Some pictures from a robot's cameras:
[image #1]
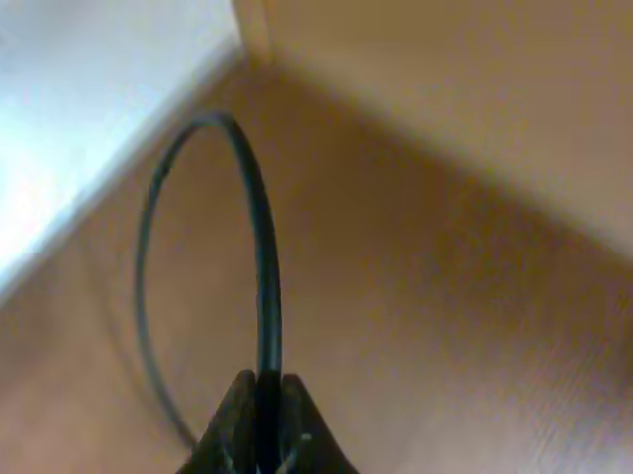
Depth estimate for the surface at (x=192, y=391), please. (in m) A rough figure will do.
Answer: 0.28 meters
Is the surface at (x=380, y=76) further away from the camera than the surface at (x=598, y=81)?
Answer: Yes
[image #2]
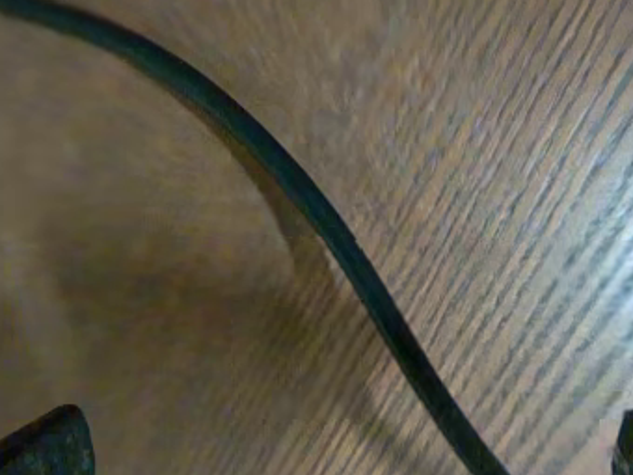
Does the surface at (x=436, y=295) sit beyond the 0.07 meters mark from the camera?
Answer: Yes
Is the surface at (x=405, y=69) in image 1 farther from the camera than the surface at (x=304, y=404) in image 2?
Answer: Yes
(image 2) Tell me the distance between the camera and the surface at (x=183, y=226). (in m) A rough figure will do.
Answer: 0.14 meters
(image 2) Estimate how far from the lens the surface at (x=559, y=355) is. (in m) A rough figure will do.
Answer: 0.14 meters
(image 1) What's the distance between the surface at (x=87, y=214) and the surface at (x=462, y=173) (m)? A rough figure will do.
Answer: 0.30 meters
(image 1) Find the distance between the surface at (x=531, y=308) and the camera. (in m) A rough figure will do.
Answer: 0.31 meters
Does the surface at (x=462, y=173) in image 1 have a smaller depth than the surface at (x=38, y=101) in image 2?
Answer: No
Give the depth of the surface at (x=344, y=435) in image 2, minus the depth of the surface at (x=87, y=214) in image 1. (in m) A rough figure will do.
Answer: -0.18 meters
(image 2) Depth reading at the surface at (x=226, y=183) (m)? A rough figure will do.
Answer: 0.14 meters
